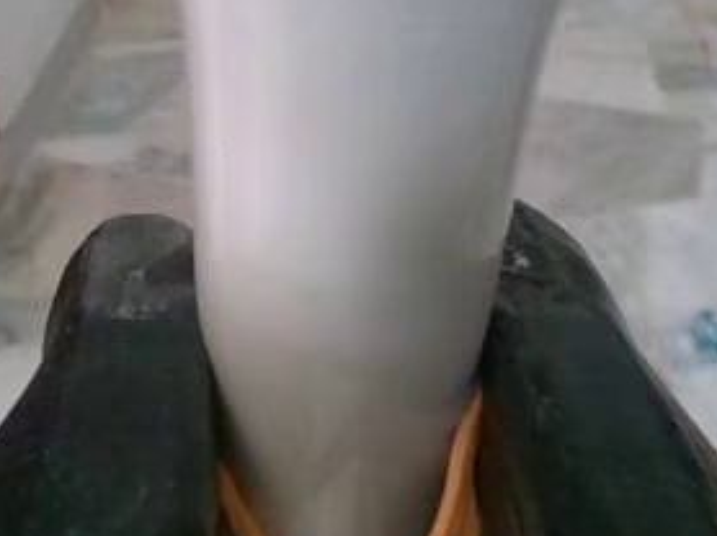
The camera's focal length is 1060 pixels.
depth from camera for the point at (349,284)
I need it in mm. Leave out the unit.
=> 65
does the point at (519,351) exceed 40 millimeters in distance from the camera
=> yes
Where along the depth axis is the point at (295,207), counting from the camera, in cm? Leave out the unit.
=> 6.3
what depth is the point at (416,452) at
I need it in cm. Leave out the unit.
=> 7.4
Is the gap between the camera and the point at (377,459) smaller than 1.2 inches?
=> no
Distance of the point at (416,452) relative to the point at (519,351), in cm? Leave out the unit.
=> 1.0
